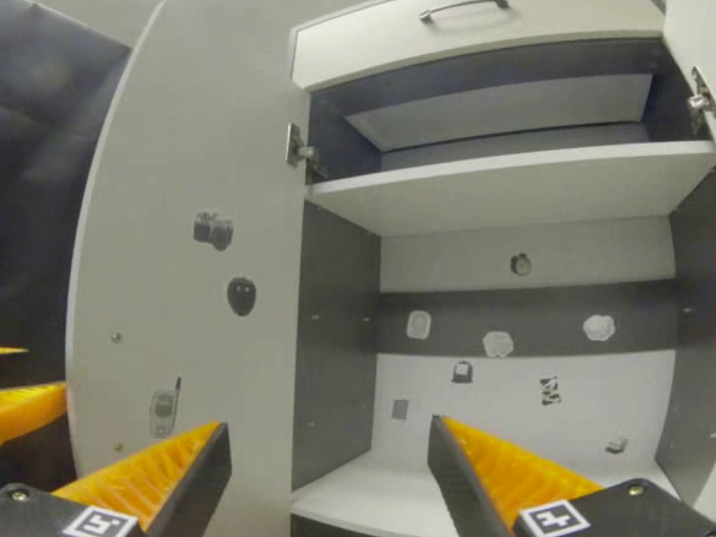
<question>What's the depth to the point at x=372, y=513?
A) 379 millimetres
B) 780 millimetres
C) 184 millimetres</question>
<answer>A</answer>
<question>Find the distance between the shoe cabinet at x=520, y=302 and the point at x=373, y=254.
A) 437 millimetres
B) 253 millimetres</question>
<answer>B</answer>
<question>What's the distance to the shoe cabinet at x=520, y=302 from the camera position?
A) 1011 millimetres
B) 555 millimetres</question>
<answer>B</answer>
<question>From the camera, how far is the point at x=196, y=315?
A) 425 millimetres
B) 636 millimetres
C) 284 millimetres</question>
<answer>C</answer>
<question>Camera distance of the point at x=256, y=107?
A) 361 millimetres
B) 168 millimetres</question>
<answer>A</answer>
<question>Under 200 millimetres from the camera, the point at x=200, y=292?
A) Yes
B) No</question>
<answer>B</answer>
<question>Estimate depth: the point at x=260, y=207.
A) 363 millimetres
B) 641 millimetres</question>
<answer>A</answer>
